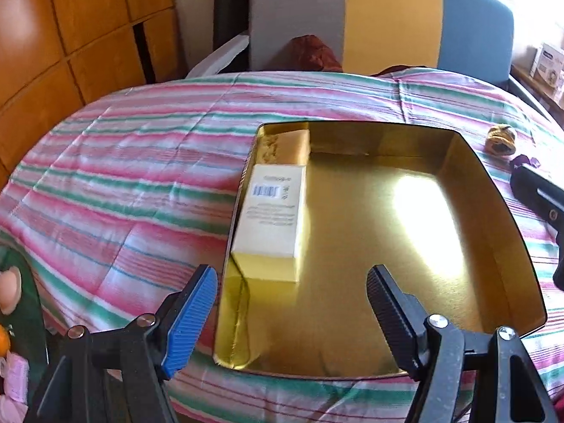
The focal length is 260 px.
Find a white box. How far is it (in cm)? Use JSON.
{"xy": [267, 242], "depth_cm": 19.7}
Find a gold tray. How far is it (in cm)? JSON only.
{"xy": [401, 196], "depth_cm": 29.5}
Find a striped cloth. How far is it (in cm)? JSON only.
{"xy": [123, 198], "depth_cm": 31.0}
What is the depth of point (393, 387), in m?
0.158
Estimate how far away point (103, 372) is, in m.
0.057
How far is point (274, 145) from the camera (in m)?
0.305
